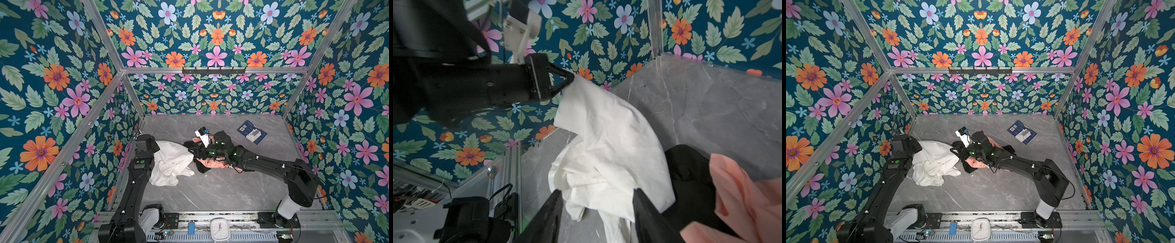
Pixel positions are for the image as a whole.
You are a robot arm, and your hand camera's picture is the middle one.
Distance, please: fingertips to the peach-orange shirt located at [740, 200].
a) 5 inches
b) 8 inches
Answer: b
Is the gap between the fingertips and the cloth located at [603, 136] smaller than 15 inches?
a) No
b) Yes
Answer: b
